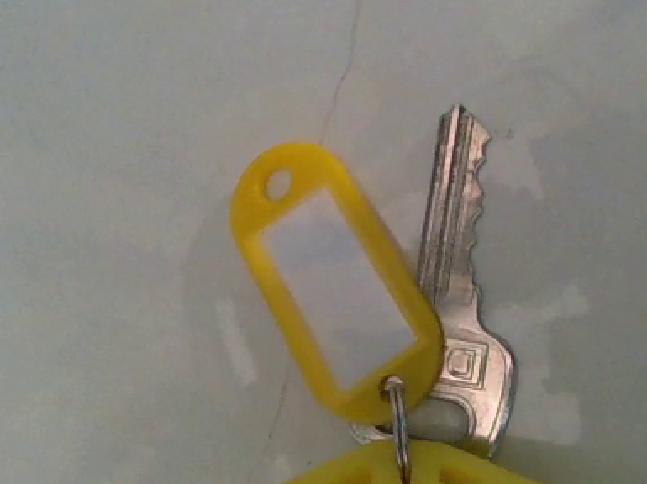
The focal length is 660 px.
In this image, is the yellow plastic key tag near <355, 318> narrower than 0.37 inches?
Answer: No.
Depth to the yellow plastic key tag near <355, 318>, please. I need it in inches. A rough figure will do. Number only.
Answer: 4
